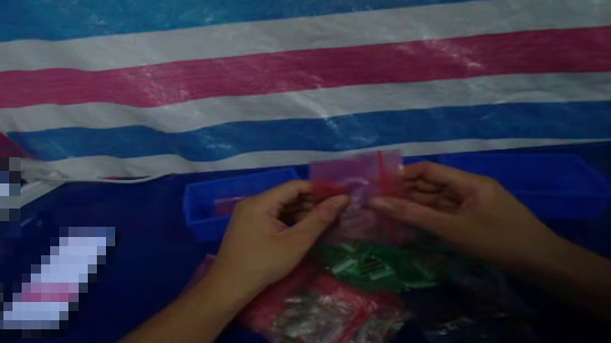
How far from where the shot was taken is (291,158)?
1.967ft

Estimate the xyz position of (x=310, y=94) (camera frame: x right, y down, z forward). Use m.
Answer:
(0.005, -0.150, 0.548)

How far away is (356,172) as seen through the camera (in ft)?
1.107

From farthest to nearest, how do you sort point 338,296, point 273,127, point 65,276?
point 273,127 > point 65,276 > point 338,296

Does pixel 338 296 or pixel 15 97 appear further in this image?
pixel 15 97

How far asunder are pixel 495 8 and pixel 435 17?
7.2 cm

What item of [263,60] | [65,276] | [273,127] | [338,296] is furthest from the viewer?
[273,127]

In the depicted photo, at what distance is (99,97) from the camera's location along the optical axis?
49.6 cm

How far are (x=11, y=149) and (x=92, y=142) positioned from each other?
14.3 cm

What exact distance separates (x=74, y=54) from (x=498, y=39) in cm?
56.7

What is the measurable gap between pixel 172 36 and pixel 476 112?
47.0 cm

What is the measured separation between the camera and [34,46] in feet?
1.424

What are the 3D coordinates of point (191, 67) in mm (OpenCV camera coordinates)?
(-156, -190, 485)

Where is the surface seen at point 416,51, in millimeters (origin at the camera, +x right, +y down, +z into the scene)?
(148, -218, 532)

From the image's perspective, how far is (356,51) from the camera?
517 millimetres

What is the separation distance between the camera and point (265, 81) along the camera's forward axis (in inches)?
20.41

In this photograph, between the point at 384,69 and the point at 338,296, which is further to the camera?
the point at 384,69

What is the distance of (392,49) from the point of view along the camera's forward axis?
0.523 metres

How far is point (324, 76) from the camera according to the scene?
53.2cm

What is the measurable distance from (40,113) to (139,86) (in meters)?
0.208

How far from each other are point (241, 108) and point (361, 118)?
18.7 cm

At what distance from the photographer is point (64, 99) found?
0.504 metres
